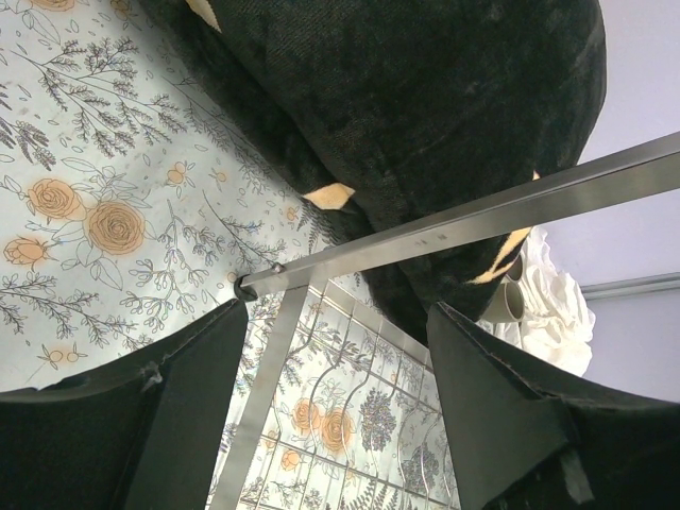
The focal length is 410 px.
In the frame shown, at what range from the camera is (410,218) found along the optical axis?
14.45 inches

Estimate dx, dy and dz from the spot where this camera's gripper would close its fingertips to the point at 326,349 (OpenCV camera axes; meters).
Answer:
(-0.012, 0.066, 0.255)

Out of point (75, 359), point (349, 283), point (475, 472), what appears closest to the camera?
point (475, 472)

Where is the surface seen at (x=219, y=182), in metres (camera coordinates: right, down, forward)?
(-0.107, -0.069, 0.357)

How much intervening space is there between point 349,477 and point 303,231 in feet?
0.793

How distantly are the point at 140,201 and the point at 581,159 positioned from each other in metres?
0.700

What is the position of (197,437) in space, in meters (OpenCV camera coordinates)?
(-0.037, 0.044, 0.103)

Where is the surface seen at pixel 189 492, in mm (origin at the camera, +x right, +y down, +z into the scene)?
(-37, 55, 98)

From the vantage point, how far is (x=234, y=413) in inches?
12.71

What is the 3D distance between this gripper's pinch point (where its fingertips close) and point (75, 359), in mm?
200

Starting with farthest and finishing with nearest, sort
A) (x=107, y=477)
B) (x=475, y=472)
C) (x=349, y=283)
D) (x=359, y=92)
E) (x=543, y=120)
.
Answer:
(x=349, y=283) → (x=543, y=120) → (x=359, y=92) → (x=475, y=472) → (x=107, y=477)

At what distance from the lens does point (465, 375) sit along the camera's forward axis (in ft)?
0.341

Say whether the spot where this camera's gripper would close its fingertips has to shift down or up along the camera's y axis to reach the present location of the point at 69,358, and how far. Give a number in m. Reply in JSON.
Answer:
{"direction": "down", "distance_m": 0.042}

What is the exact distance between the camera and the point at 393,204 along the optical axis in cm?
36.1

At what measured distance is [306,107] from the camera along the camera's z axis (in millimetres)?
316

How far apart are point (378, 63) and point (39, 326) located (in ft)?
0.897

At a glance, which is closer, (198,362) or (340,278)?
(198,362)

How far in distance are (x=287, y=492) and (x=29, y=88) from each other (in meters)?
0.353

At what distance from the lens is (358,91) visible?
0.962 ft

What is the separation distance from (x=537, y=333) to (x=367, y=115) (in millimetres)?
521

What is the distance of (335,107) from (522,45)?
14.2cm

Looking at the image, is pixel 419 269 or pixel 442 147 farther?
pixel 419 269

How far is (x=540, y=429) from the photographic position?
65 mm

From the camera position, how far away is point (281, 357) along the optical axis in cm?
36.5

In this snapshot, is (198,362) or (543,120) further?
(543,120)

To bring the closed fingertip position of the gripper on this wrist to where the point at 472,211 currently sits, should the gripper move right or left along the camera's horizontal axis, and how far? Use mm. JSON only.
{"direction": "right", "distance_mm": 64}

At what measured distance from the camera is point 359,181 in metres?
0.355
